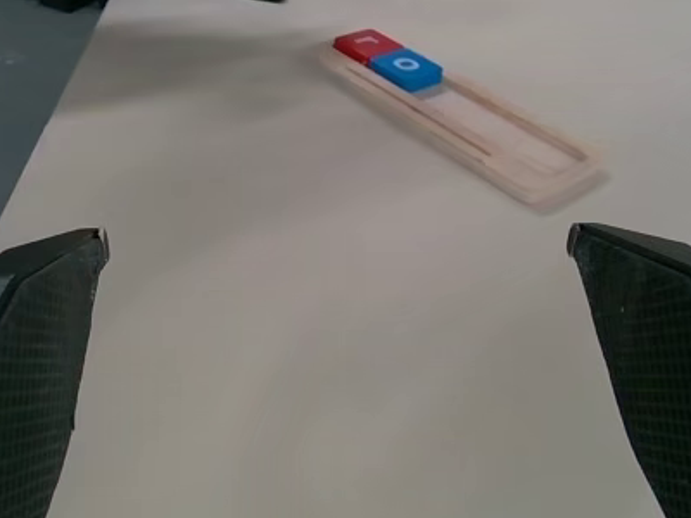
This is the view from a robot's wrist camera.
### For this image, determine the depth of the tray at column 522, row 151.
0.359 m.

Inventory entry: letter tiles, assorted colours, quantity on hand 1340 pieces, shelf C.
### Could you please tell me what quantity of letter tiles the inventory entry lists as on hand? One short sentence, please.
The entry lists 1340 pieces on hand.

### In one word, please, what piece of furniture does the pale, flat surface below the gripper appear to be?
Table

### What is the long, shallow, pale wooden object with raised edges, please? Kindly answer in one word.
Tray

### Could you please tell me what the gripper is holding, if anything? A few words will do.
Nothing; it's empty

